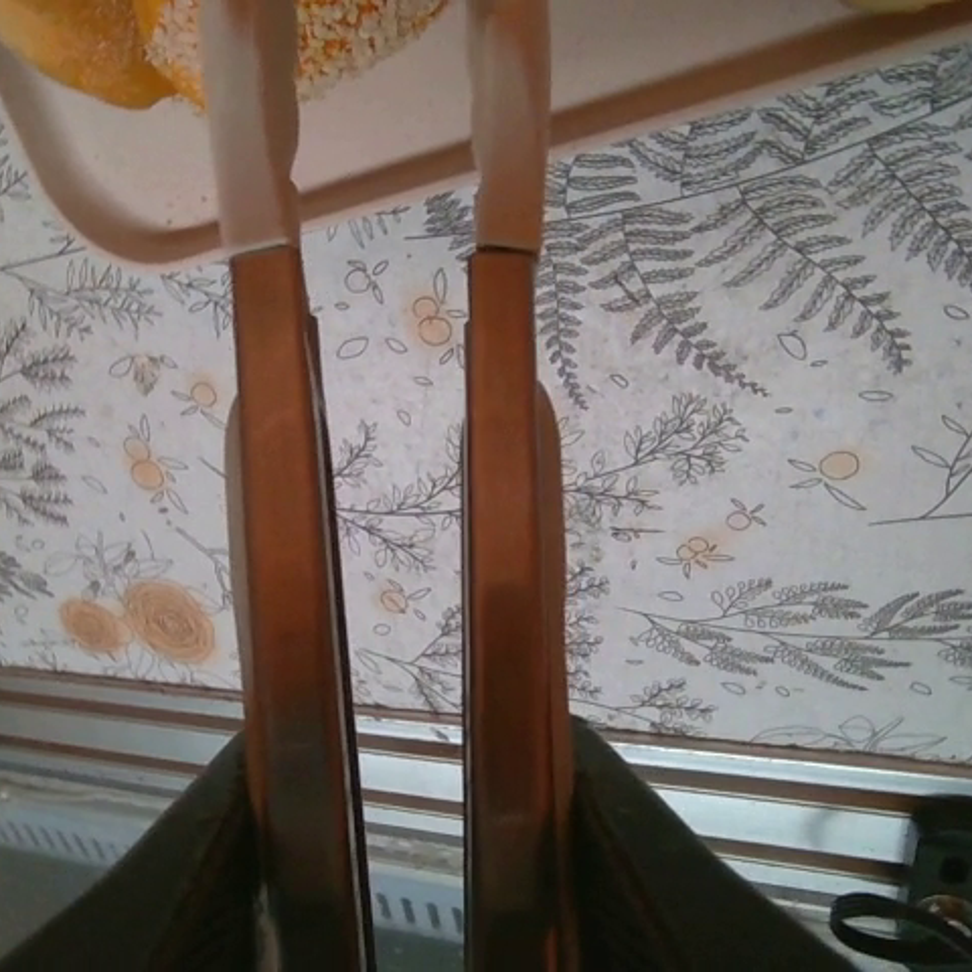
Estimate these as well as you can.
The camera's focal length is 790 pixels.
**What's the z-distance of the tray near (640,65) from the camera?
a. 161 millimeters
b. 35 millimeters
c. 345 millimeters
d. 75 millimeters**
a.

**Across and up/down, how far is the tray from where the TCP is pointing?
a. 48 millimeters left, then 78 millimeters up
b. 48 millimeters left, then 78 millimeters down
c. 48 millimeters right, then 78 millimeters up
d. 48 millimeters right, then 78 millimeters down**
c.

